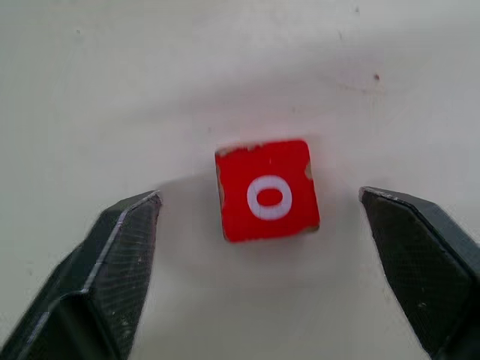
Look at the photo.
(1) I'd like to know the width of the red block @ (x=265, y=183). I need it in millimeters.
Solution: 29
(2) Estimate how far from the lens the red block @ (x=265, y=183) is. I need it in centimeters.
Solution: 9.4
